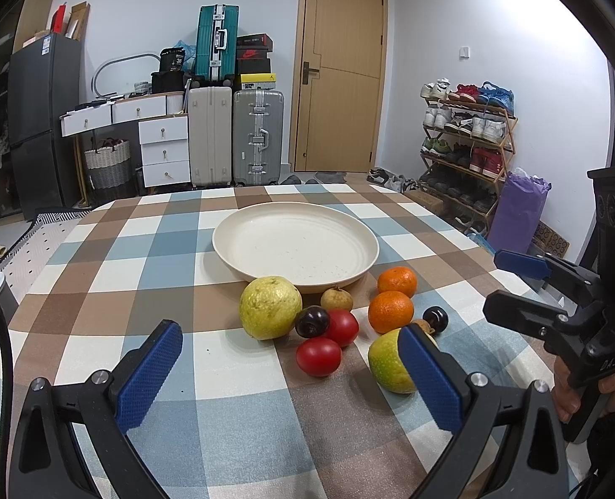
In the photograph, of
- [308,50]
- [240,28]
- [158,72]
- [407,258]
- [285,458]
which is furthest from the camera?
[308,50]

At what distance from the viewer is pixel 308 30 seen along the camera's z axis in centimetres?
207.1

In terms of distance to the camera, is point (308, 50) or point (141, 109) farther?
point (308, 50)

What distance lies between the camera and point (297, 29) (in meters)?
2.03

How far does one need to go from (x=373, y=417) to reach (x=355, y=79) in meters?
3.27

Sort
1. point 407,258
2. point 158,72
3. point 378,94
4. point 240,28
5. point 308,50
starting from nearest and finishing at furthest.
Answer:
1. point 407,258
2. point 158,72
3. point 240,28
4. point 308,50
5. point 378,94

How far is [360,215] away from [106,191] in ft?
6.38

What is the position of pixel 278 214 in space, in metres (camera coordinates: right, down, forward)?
(-0.049, -0.061, 0.440)

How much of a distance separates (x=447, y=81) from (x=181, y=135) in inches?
83.78

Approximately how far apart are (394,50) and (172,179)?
3011mm

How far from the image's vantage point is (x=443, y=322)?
0.786ft

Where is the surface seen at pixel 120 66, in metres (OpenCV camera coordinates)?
(-1.486, -1.505, 1.262)

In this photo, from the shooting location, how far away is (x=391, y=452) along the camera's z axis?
0.14m

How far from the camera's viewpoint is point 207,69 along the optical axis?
1.38 m

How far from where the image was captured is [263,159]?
1.96 metres

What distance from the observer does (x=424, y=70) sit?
6.822 feet

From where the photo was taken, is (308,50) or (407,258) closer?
(407,258)

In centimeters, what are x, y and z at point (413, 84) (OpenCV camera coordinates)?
(124.0, -185.8, 231.9)

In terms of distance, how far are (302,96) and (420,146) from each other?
141.7cm

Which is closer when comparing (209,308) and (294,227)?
(209,308)

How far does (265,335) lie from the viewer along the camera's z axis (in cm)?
20.8

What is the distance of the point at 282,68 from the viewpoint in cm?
226.5

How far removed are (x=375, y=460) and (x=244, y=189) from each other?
0.58m
